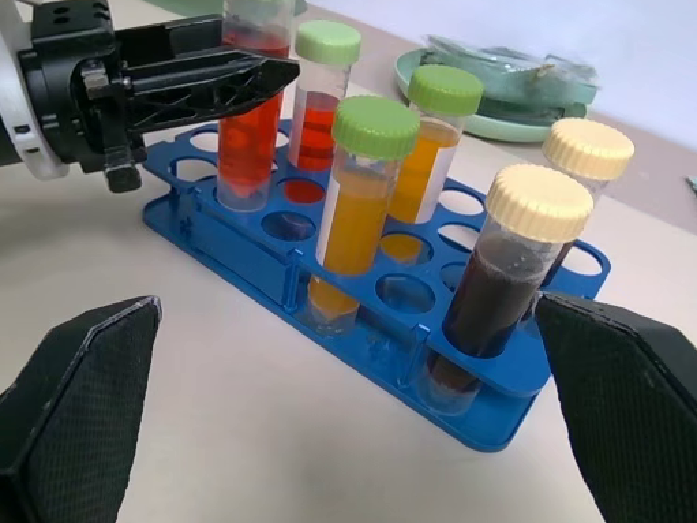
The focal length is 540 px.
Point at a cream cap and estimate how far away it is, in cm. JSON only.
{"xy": [532, 200], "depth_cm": 18.1}
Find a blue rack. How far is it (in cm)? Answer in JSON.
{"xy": [262, 250], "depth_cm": 28.0}
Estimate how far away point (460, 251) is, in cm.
28.6
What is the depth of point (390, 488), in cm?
22.2
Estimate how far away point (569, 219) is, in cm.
17.9
